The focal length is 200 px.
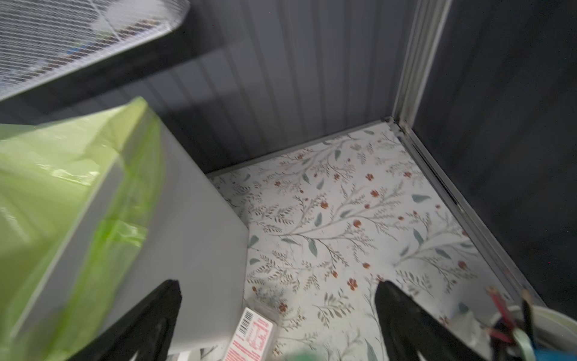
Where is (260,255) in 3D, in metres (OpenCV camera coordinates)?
(-0.038, 0.154, 0.419)

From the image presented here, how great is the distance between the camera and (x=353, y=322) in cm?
32.2

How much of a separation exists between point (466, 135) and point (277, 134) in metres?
0.392

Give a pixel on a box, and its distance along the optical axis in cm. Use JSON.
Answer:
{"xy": [251, 334], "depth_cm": 30.9}

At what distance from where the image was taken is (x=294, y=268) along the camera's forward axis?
0.388 meters

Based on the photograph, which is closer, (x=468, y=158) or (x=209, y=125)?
(x=468, y=158)

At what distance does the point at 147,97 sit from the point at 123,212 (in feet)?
1.143

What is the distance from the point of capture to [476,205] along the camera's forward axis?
0.390 meters

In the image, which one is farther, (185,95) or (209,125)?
(209,125)

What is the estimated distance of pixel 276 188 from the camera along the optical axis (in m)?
0.498

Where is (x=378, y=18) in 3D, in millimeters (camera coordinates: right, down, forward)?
(184, -270, 371)

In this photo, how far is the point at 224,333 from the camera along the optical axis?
309 millimetres

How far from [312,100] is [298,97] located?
0.036 metres

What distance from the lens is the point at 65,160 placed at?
0.280m

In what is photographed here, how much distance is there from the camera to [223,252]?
1.068 feet

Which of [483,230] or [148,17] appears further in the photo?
[483,230]

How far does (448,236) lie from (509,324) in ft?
0.564

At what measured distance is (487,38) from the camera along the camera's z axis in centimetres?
29.1
